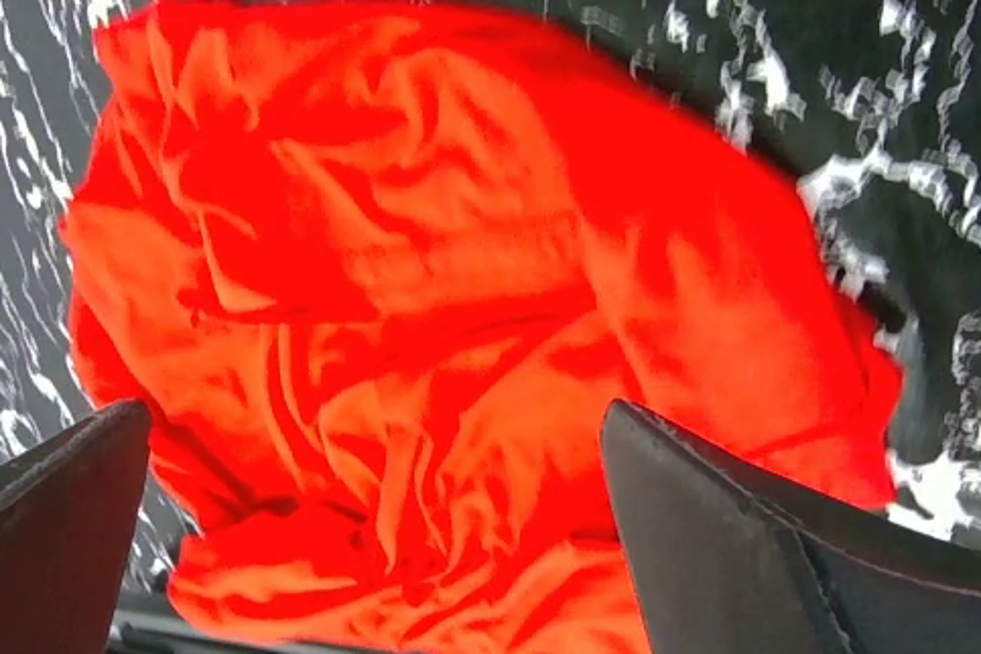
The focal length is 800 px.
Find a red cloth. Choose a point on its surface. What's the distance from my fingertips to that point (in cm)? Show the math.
Where the fingertips would meet: pixel (372, 417), depth ≈ 14.9 cm
Red cloth: pixel (384, 238), depth ≈ 35.7 cm
Ahead = object depth - fingertip depth = 35.7 - 14.9 = 20.8 cm
Right of the fingertips ≈ 0.3 cm
Down from the fingertips ≈ -5.3 cm
Total distance = sqrt(ahead^2 + right^2 + down^2) = sqrt(20.8^2 + 0.3^2 + (-5.3)^2) = 21.5 cm
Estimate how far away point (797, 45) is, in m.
0.257
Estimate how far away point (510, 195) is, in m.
0.321
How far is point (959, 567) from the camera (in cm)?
7.1
